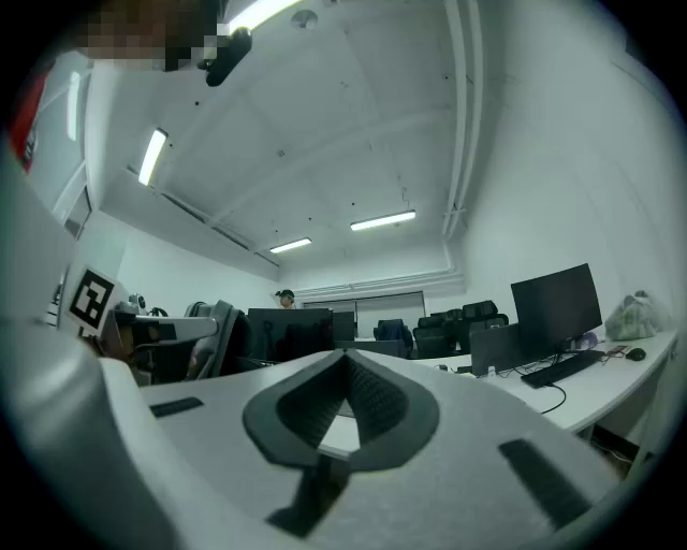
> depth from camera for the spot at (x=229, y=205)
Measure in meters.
approx. 2.77 meters
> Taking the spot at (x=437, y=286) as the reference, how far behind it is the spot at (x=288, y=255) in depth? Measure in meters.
approx. 1.81 meters
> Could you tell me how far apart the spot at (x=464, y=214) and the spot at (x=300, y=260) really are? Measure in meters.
approx. 4.61 meters
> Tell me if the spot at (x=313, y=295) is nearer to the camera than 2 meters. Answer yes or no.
no
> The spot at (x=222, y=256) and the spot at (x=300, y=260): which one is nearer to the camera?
the spot at (x=222, y=256)
